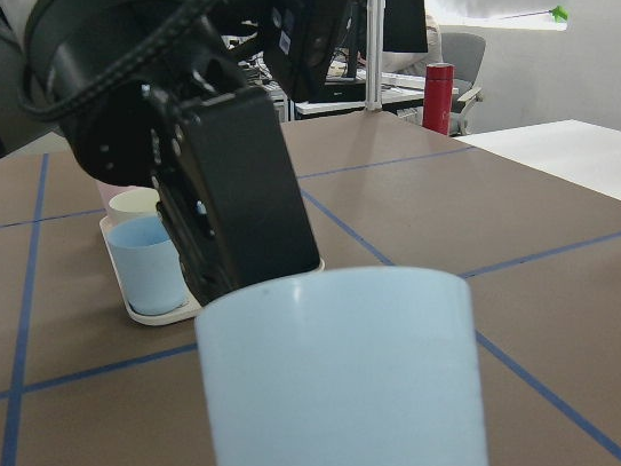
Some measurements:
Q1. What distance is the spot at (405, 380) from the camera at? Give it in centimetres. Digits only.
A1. 12.7

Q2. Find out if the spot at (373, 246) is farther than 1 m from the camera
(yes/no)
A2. No.

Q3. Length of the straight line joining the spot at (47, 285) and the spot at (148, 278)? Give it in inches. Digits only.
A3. 6.8

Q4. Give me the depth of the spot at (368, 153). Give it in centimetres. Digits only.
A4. 102.5

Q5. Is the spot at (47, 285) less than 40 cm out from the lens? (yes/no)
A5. No.

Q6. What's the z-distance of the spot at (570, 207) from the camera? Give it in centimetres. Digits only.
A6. 75.7

